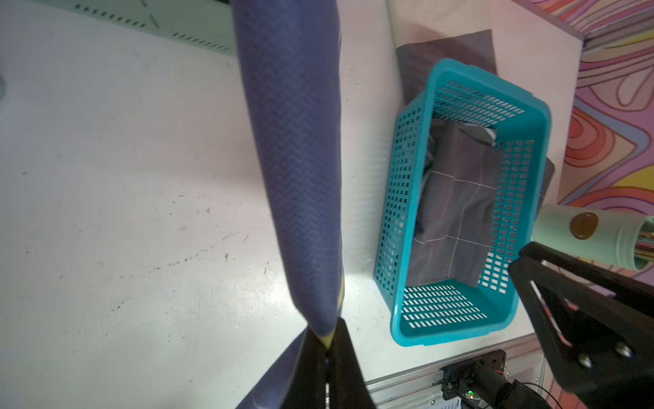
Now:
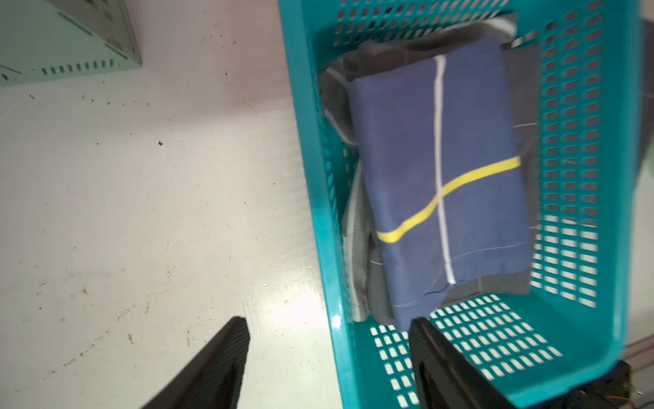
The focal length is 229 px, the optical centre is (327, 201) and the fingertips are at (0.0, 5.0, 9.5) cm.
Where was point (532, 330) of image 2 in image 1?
[472, 305]
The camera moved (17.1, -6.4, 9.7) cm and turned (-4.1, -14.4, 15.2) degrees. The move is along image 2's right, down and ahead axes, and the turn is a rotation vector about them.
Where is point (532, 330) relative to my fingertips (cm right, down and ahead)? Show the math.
Same point in image 1: (472, 305)
Lens distortion: small
Corrected for the turn = (472, 305) rotated by (4.1, 14.4, -15.2) degrees = (592, 250)
Shift in y = 250 - 330 = -80 px
Pixels from centre = 250 - 201 = 49 px
Depth = (focal length * move down - pixels from centre * move ahead) / shift = (229 * (-6.4) - 49 * 9.7) / (-80) = (-1465.6 - 475.3) / (-80) = -1940.9 / (-80) = 24.3 cm
Right of the camera ≈ 21.8 cm
Down from the camera ≈ 13.0 cm
Offset = (right, down, depth) - fingertips = (21.8, 13.0, 24.3) - (0.0, 5.0, 9.5) = (21.8, 8.0, 14.8) cm
If I closed now, would that point be between the fingertips? no
